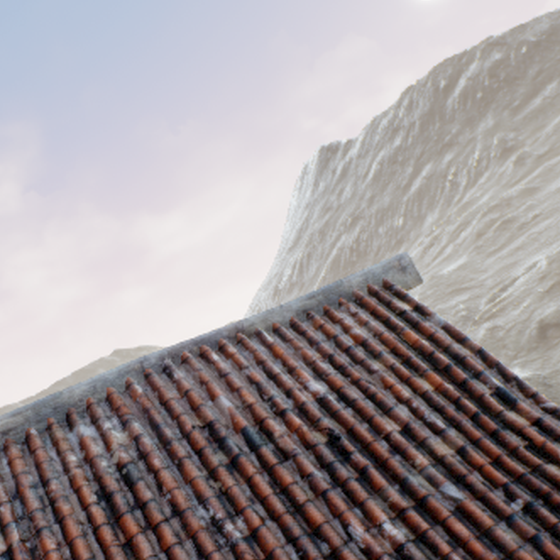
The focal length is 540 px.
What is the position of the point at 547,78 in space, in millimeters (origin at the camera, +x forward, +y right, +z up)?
(90581, 35640, 26267)

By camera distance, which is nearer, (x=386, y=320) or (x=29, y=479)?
(x=29, y=479)

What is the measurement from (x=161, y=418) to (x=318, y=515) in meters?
1.53

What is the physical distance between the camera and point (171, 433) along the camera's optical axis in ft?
14.2

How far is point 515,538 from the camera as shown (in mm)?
3914

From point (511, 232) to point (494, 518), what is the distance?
5965 cm

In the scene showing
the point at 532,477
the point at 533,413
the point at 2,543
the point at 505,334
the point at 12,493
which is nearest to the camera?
the point at 2,543

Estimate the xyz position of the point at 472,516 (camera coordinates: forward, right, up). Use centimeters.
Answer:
(400, 138, -175)

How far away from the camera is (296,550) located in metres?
3.64

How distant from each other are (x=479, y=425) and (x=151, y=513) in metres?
2.83

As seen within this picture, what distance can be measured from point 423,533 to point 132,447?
2.30m

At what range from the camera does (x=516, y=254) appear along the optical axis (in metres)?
53.2

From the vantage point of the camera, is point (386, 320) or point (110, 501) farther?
point (386, 320)

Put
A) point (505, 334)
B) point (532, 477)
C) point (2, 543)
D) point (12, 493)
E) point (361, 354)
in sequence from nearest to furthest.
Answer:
point (2, 543) → point (12, 493) → point (532, 477) → point (361, 354) → point (505, 334)

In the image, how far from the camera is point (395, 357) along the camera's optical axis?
540 centimetres

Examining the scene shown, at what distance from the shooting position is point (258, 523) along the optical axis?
3.74 metres

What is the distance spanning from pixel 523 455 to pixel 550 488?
30cm

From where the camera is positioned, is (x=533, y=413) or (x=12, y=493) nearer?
(x=12, y=493)

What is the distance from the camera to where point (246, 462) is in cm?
416

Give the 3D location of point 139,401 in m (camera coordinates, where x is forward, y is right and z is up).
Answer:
(4.56, -1.25, -1.09)

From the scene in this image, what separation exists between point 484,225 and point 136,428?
66001 millimetres

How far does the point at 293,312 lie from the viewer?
5755 mm

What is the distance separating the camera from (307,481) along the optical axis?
13.5ft
